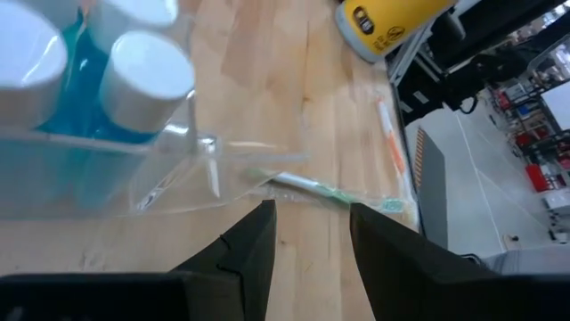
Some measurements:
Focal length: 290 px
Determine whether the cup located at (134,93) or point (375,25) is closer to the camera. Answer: cup located at (134,93)
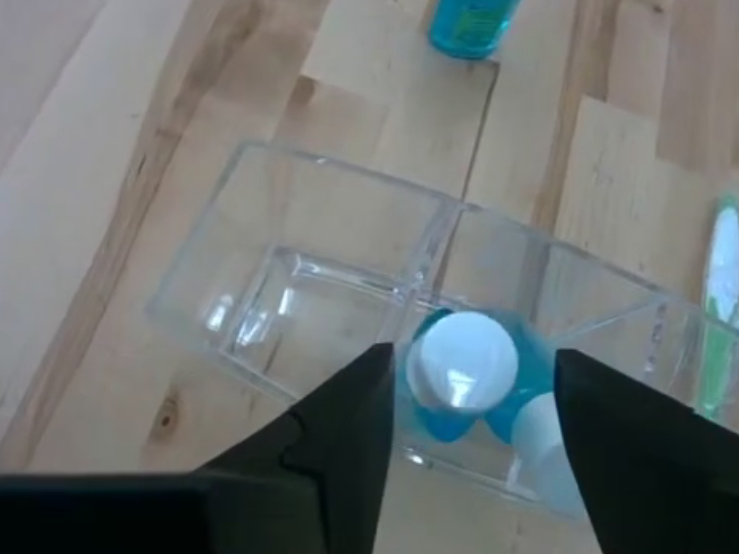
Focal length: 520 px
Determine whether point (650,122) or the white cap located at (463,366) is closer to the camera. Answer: white cap located at (463,366)
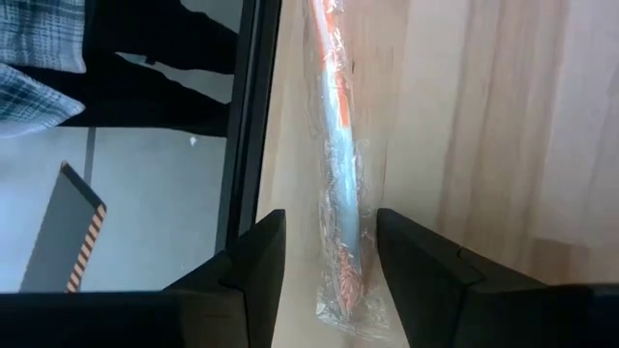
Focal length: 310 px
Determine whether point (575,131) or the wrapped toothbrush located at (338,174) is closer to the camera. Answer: point (575,131)
